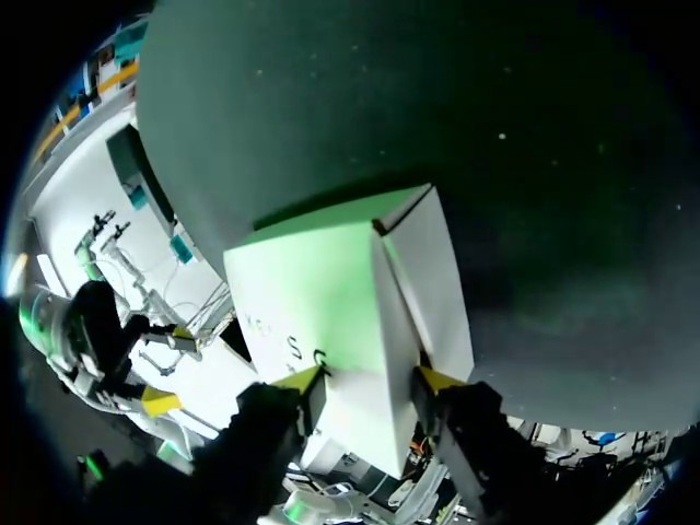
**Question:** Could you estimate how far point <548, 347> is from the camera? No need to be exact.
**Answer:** 10 centimeters

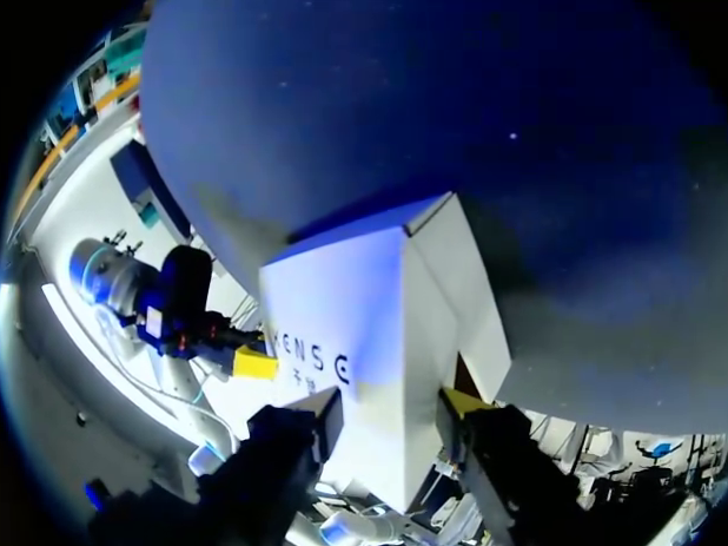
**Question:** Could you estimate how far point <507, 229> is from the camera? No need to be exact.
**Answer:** 10 centimeters

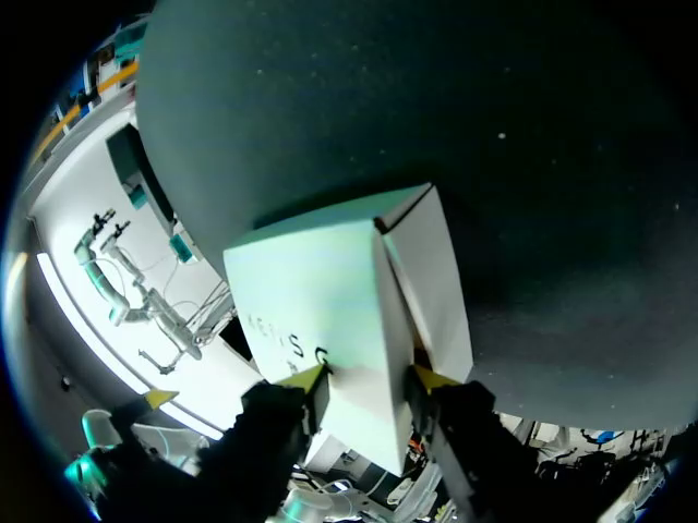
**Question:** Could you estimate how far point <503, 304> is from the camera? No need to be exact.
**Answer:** 10 centimeters

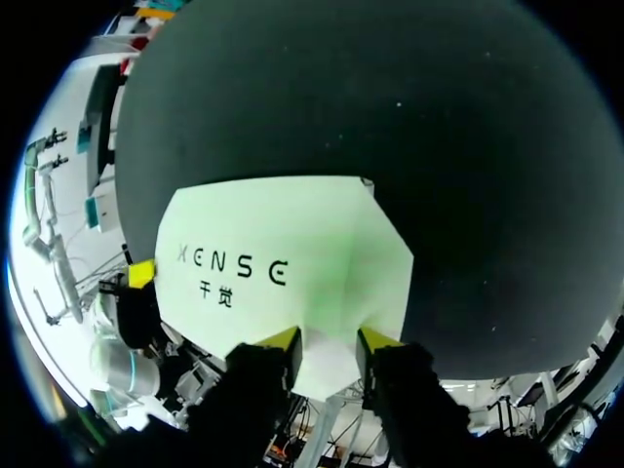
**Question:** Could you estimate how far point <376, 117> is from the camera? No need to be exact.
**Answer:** 13 centimeters

